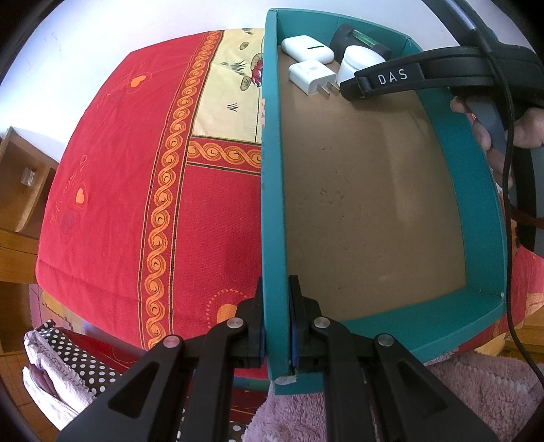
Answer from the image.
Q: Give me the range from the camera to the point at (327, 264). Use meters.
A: 0.164 meters.
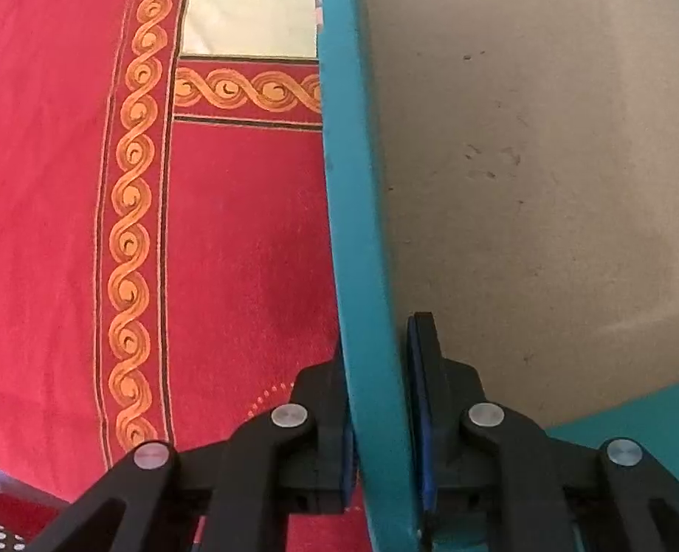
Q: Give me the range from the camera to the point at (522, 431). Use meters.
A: 0.074 meters.
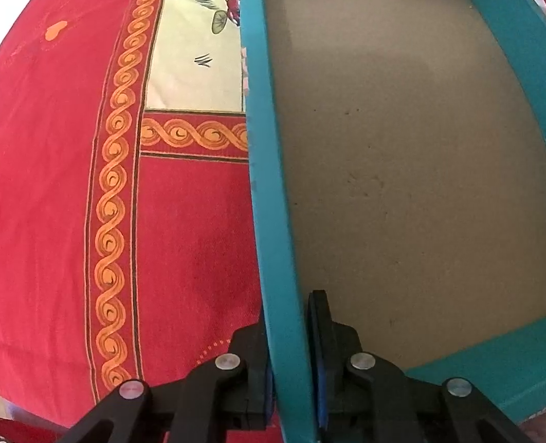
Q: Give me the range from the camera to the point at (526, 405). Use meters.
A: 0.087 meters.
